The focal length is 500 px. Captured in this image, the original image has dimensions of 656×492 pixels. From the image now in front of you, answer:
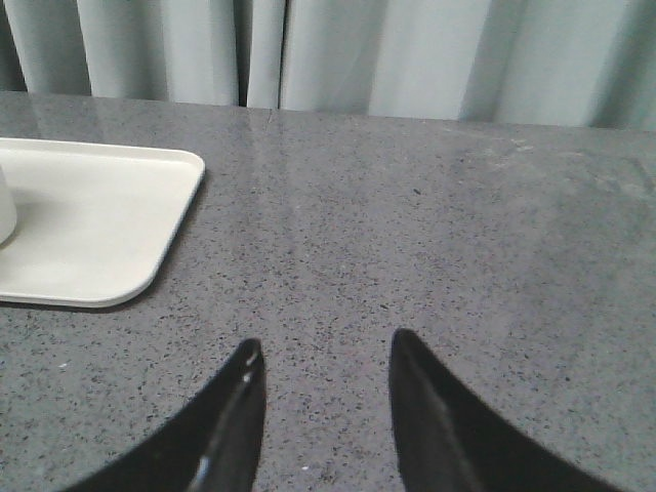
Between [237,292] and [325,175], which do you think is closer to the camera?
[237,292]

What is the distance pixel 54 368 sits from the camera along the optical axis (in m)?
0.31

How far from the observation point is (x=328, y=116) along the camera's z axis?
0.64m

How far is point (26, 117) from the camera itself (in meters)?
0.59

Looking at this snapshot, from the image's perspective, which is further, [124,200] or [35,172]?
[35,172]

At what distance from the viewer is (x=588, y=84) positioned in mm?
628

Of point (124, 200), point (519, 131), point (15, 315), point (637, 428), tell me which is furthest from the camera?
point (519, 131)

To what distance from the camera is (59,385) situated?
0.975 feet

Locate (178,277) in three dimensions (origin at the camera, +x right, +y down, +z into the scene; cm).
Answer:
(-10.9, 3.2, 37.8)

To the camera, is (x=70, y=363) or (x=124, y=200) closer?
(x=70, y=363)

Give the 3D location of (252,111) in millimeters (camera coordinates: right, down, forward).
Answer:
(-91, -156, 641)

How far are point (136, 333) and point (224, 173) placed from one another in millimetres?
218

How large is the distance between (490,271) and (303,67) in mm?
356

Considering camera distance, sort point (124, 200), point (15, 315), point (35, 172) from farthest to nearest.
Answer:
1. point (35, 172)
2. point (124, 200)
3. point (15, 315)

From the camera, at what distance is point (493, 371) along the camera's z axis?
324 mm

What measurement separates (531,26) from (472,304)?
403 mm

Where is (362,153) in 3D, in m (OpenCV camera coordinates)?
(0.042, -0.091, 0.565)

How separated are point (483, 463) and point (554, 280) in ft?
1.22

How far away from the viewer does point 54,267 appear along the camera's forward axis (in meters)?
0.38

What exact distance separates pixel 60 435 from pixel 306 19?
0.49m

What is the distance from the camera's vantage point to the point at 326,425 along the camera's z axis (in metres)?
0.29

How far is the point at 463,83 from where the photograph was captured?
2.062ft

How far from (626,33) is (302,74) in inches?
15.09
